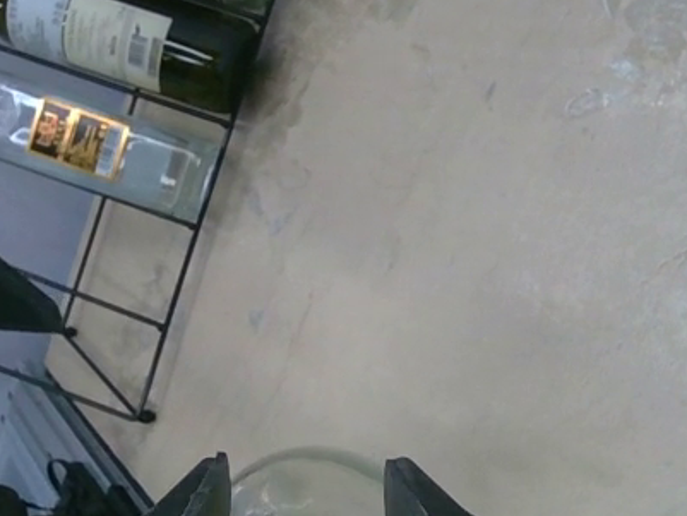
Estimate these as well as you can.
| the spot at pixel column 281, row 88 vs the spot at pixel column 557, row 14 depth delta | 173 mm |
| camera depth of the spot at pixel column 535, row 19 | 416 mm |
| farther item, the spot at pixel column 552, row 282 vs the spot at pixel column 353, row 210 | the spot at pixel column 353, row 210 |
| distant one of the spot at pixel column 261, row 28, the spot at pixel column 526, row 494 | the spot at pixel column 261, row 28 |
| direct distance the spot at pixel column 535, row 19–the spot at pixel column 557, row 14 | 14 mm |
